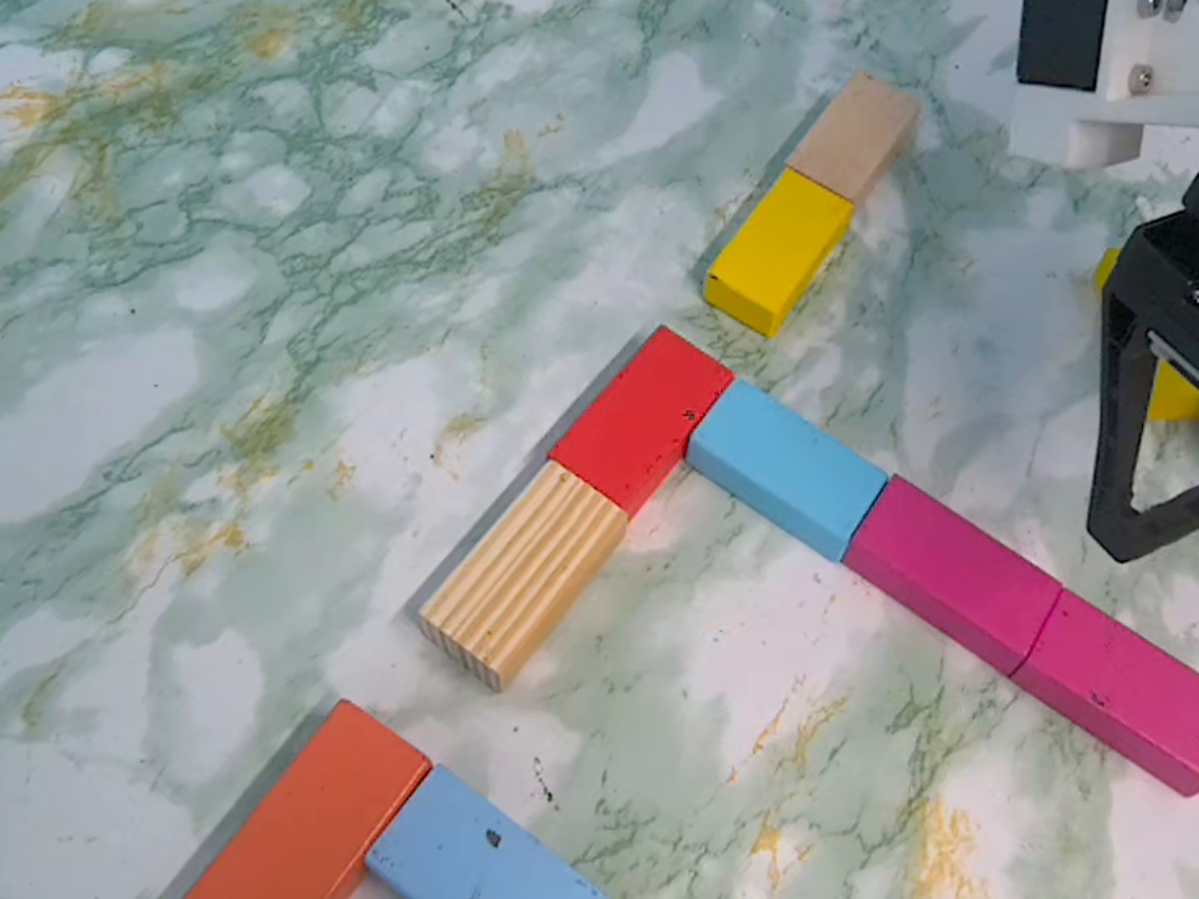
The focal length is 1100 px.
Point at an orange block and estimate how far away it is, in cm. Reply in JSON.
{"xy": [271, 898], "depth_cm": 26.7}
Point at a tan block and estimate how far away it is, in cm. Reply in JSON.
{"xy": [521, 577], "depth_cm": 31.3}
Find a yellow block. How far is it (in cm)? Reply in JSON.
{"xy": [773, 256], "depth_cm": 37.7}
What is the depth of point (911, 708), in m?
0.325
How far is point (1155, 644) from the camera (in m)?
0.346
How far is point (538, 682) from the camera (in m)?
0.315
